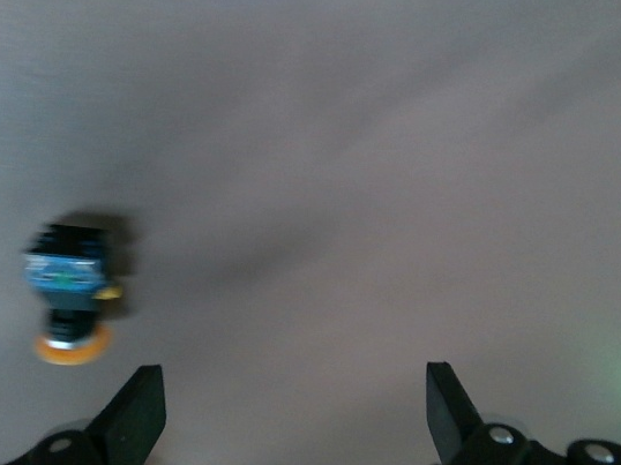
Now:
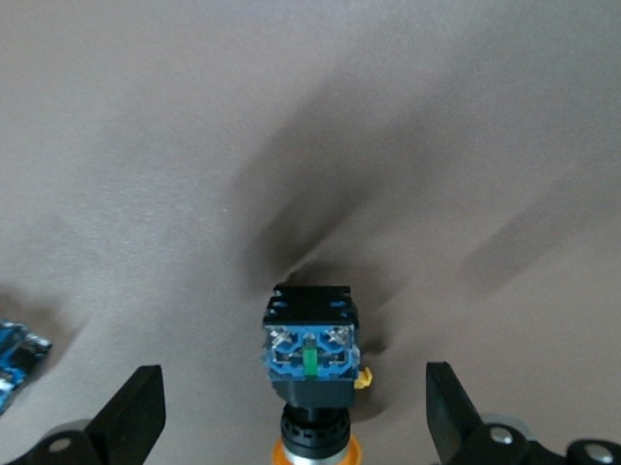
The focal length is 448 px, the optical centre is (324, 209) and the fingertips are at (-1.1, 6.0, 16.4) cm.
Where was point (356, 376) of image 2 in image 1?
[97, 292]
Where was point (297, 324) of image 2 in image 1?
[52, 255]
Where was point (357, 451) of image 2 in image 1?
[106, 339]
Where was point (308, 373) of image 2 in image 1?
[62, 287]
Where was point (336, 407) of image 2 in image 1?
[84, 310]
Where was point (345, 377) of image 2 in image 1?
[89, 292]
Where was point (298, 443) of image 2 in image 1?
[55, 332]
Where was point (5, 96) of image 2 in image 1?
out of view
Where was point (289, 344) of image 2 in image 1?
[48, 267]
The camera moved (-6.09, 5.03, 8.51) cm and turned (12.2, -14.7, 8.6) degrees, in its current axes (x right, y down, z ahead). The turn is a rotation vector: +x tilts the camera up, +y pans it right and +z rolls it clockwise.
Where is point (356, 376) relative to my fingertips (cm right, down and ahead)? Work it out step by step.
In image 1: (97, 292)
Lens distortion: small
With the camera's turn undone = (97, 292) rotated by (-12.2, 14.7, -8.6) degrees = (238, 409)
Parallax in x = 238 − 356 = -118 px
Pixels from centre = 238 − 324 = -86 px
Depth = (focal length × move right − pixels from centre × move ahead) ÷ parallax = (448 × (-6.09) − (-86) × 8.51) ÷ (-118) = (-2728.32 − (-731.86)) ÷ (-118) = -1996.46 ÷ (-118) = 16.9 cm
Right of the camera = (x − centre x) × depth ÷ focal length = (356 − 324) × 16.9 ÷ 448 = 1.2 cm
Down from the camera = (y − centre y) × depth ÷ focal length = (376 − 209) × 16.9 ÷ 448 = 6.3 cm
Offset = (right, down, depth) − fingertips = (1.2, 6.3, 16.9) − (-1.1, 6.0, 16.4) = (2.3, 0.3, 0.5) cm
Between the fingers? maybe
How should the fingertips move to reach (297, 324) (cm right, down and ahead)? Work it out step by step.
In image 1: (52, 255)
Lens distortion: small
With the camera's turn undone = (52, 255) rotated by (-12.2, 14.7, -8.6) degrees = (197, 375)
Parallax in x = 197 − 297 = -100 px
Pixels from centre = 197 − 324 = -127 px
Depth = (focal length × move right − pixels from centre × move ahead) ÷ parallax = (448 × (-6.09) − (-127) × 8.51) ÷ (-100) = (-2728.32 − (-1080.77)) ÷ (-100) = -1647.55 ÷ (-100) = 16.5 cm
Right of the camera = (x − centre x) × depth ÷ focal length = (297 − 324) × 16.5 ÷ 448 = -1.0 cm
Down from the camera = (y − centre y) × depth ÷ focal length = (324 − 209) × 16.5 ÷ 448 = 4.2 cm
Offset = (right, down, depth) − fingertips = (-1.0, 4.2, 16.5) − (-1.1, 6.0, 16.4) = (0.1, -1.8, 0.1) cm
Between the fingers? maybe
